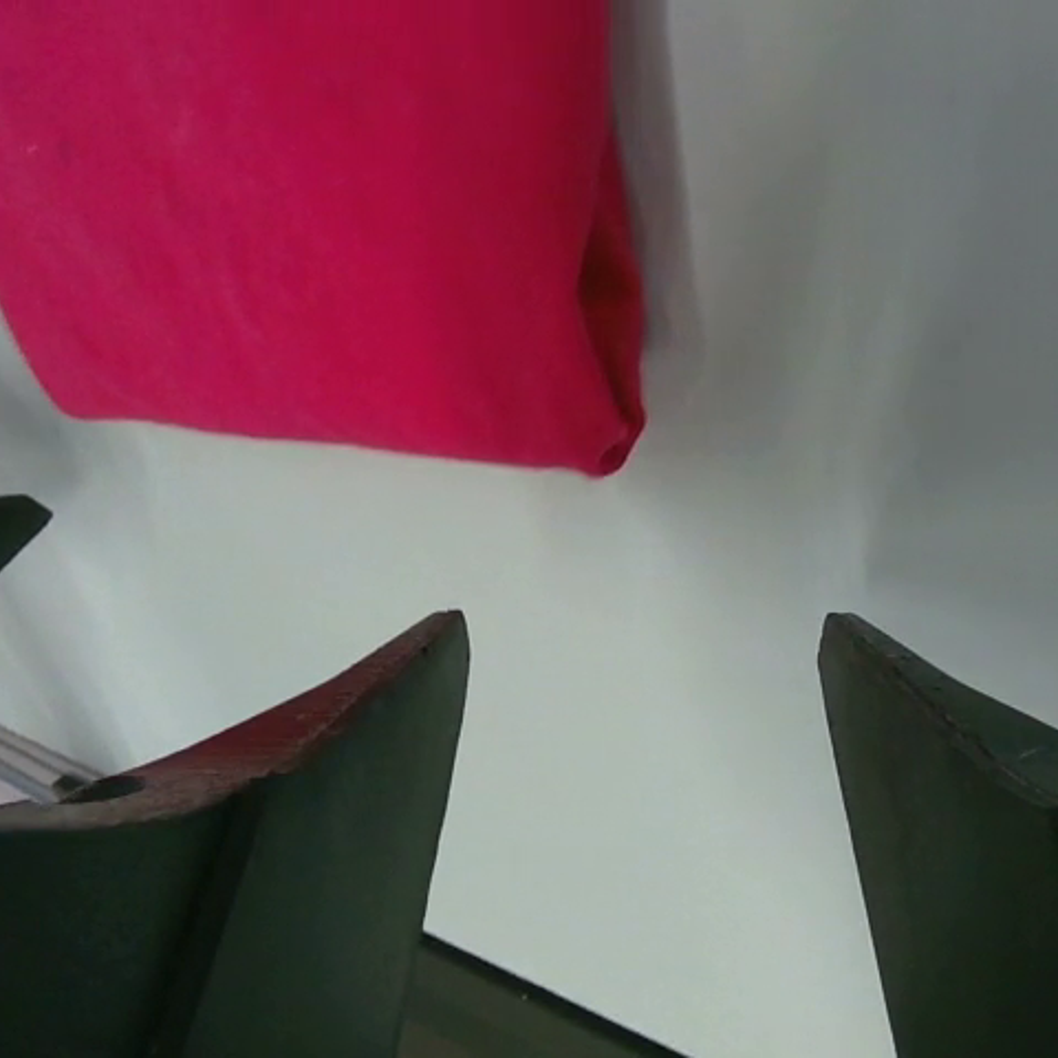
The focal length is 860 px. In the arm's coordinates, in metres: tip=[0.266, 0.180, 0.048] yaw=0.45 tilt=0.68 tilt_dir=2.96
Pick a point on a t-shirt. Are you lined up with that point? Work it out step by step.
T-shirt: pixel (309, 221)
Where the gripper would land if lowered vertically: (747, 522)
Error right in the image ≈ -0.084 m
Error up in the image ≈ 0.057 m
Image right, in the arm's axes = (cos(yaw), sin(yaw)) = (cos(0.45), sin(0.45)) = (0.900, 0.435)
Image up, in the arm's axes = (-sin(yaw), cos(yaw)) = (-0.435, 0.900)
Move = error right × image right + error up × image up = -0.084 × (0.900, 0.435) + 0.057 × (-0.435, 0.900) = (-0.100, 0.015) m
New position = tip + move = (0.266, 0.180) + (-0.100, 0.015) = (0.166, 0.195) m
Distance to move = √((-0.100)² + 0.015²) = 0.101 m
Lined up (within 0.02 m)? 0.101 ≥ 0.02, so no
